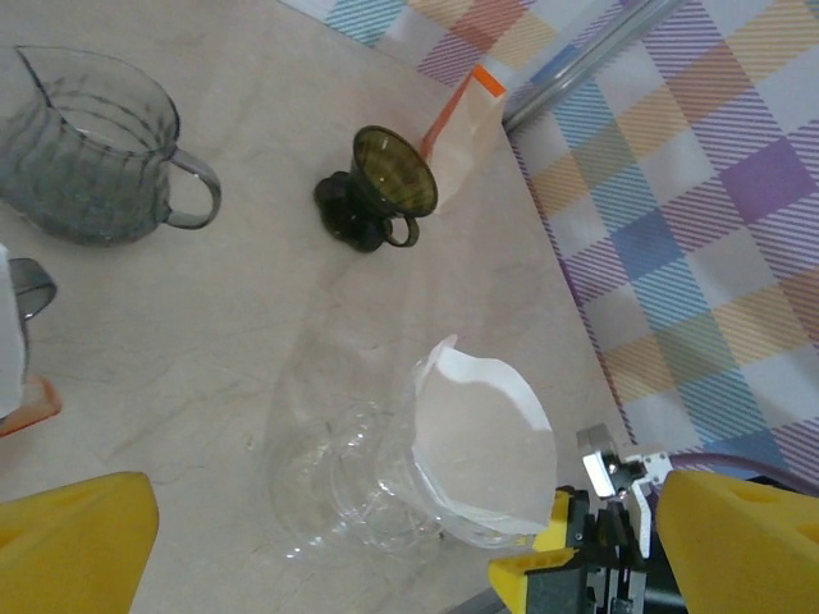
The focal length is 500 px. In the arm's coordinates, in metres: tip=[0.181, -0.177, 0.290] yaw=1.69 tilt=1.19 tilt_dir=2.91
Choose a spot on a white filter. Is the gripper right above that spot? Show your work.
White filter: pixel (484, 454)
Going straight down, the gripper lands at: (68, 600)
Error right in the image ≈ 0.141 m
Error up in the image ≈ 0.064 m
Image right, in the arm's axes = (cos(yaw), sin(yaw)) = (cos(1.69), sin(1.69)) = (-0.119, 0.993)
Image up, in the arm's axes = (-sin(yaw), cos(yaw)) = (-0.993, -0.119)
Move = error right * image right + error up * image up = 0.141 * (-0.119, 0.993) + 0.064 * (-0.993, -0.119) = (-0.080, 0.132) m
Target = tip + move = (0.181, -0.177) + (-0.080, 0.132) = (0.101, -0.045) m
Distance to move = sqrt((-0.080)^2 + 0.132^2) = 0.154 m
Lined up (within 0.02 m)? 0.154 >= 0.02, so no
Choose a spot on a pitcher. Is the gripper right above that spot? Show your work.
Pitcher: pixel (86, 150)
Going straight down, the gripper lands at: (68, 600)
Error right in the image ≈ -0.083 m (measured in the arm's xy plane; from this camera angle, the point appears right of the landing spot)
Error up in the image ≈ 0.217 m
Image right, in the arm's axes = (cos(yaw), sin(yaw)) = (cos(1.69), sin(1.69)) = (-0.119, 0.993)
Image up, in the arm's axes = (-sin(yaw), cos(yaw)) = (-0.993, -0.119)
Move = error right * image right + error up * image up = -0.083 * (-0.119, 0.993) + 0.217 * (-0.993, -0.119) = (-0.206, -0.108) m
Target = tip + move = (0.181, -0.177) + (-0.206, -0.108) = (-0.025, -0.285) m
Distance to move = sqrt((-0.206)^2 + (-0.108)^2) = 0.233 m
Lined up (within 0.02 m)? 0.233 >= 0.02, so no
